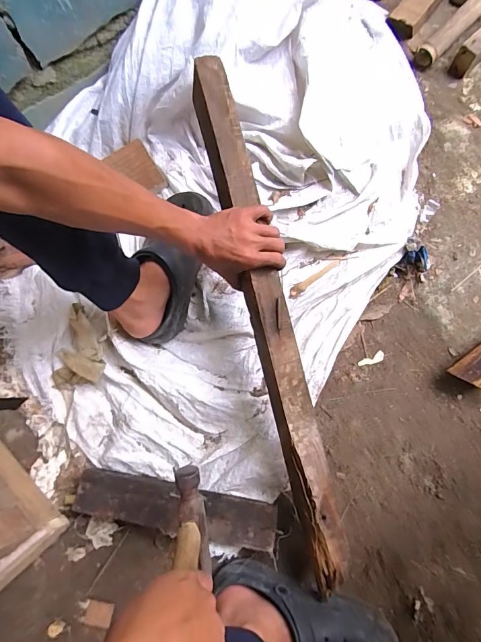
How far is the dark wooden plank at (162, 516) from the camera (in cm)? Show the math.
Edges: (77, 488), (276, 531)
Real span ≈ 31.5 cm
Apparent span = sqrt((276 - 77)^2 + (531 - 488)^2) = 204 px
Focal length ≈ 390 px
Depth = focal length * real span / apparent span = 390 * 31.5 / 204 = 60.2 cm
